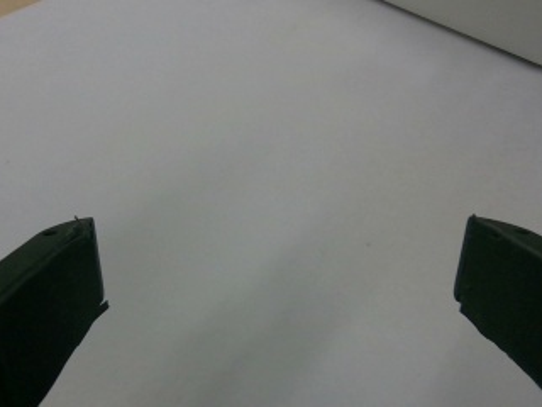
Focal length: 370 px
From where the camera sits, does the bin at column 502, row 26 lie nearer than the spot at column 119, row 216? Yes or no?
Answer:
No
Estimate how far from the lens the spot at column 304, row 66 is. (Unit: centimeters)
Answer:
Around 29.2 cm
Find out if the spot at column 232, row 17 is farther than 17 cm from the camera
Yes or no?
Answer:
Yes
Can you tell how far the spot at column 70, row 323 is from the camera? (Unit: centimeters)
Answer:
Around 7.3 cm
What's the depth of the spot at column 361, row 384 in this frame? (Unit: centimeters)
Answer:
Around 16.5 cm
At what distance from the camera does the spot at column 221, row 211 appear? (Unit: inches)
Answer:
Around 8.3 in
